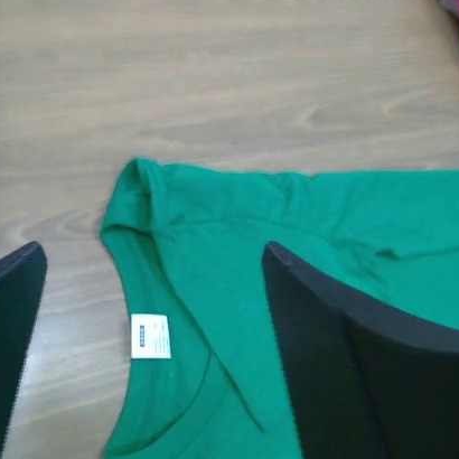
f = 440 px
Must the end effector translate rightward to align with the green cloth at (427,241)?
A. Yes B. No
A
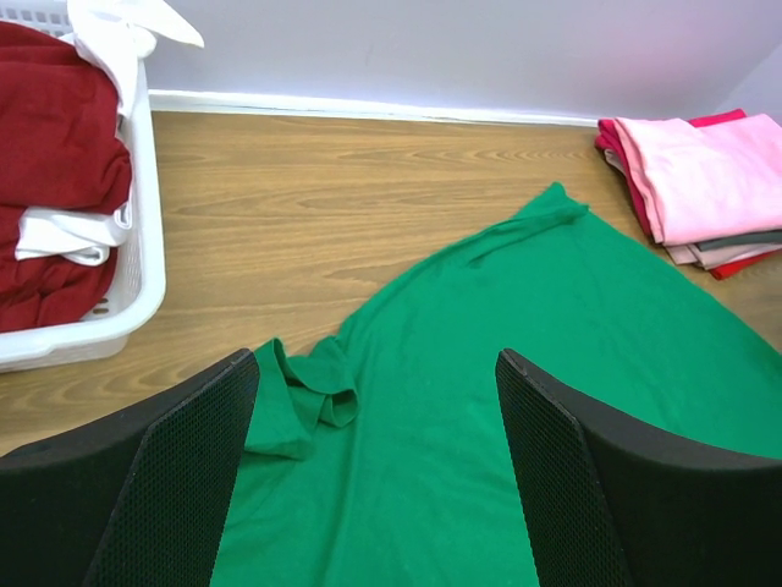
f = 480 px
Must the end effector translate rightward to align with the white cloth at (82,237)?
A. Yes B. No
B
